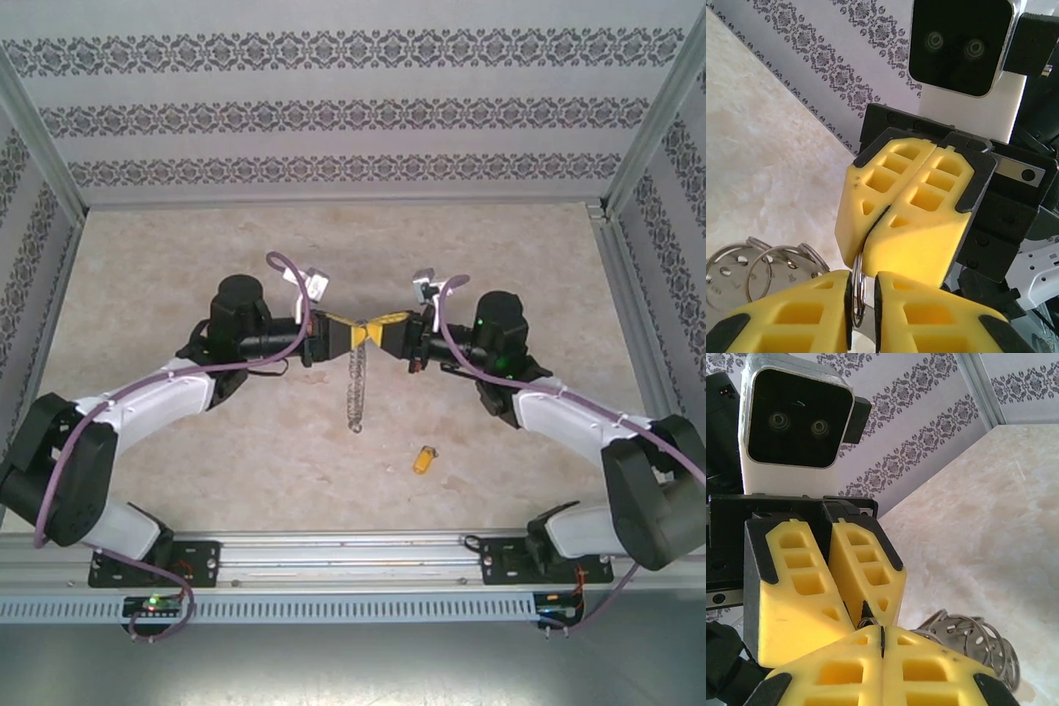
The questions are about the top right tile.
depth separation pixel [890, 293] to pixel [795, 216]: 32.1 cm
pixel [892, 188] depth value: 10.9 cm
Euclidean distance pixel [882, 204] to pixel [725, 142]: 35.6 cm
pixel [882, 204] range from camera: 10.3 cm
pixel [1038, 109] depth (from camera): 19.9 cm
